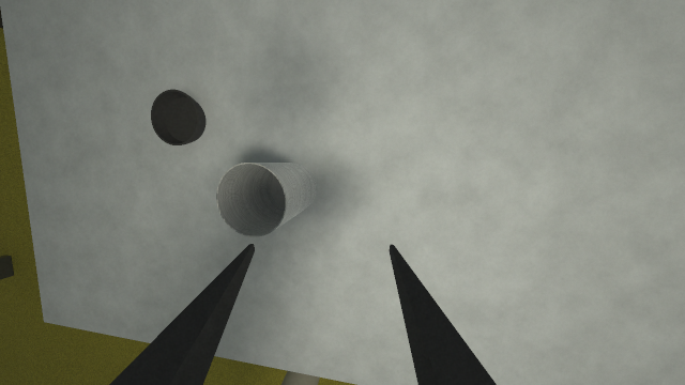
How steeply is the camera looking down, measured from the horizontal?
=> 78 deg
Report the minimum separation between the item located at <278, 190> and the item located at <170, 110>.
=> 150 millimetres
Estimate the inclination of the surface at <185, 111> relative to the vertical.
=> 90 deg
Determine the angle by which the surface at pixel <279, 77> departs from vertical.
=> 90 deg
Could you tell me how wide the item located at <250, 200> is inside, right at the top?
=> 91 millimetres
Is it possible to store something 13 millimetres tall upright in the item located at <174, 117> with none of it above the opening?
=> Yep
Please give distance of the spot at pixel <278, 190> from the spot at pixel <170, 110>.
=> 258 millimetres
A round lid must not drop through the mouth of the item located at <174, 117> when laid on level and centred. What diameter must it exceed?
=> 92 millimetres
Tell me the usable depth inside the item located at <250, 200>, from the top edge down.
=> 143 millimetres
